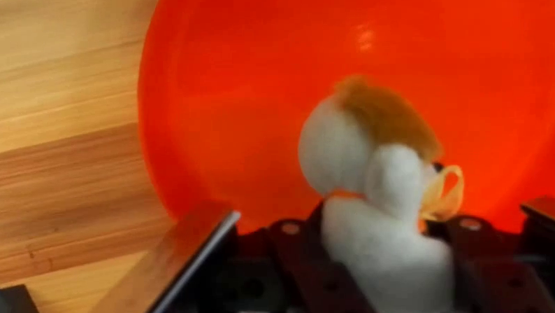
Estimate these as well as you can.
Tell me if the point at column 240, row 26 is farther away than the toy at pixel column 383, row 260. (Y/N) Y.
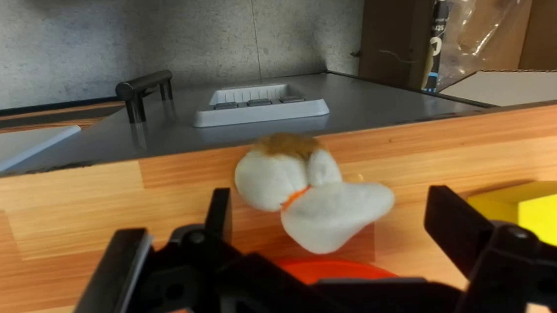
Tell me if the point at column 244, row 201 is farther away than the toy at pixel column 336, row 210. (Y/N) Y.
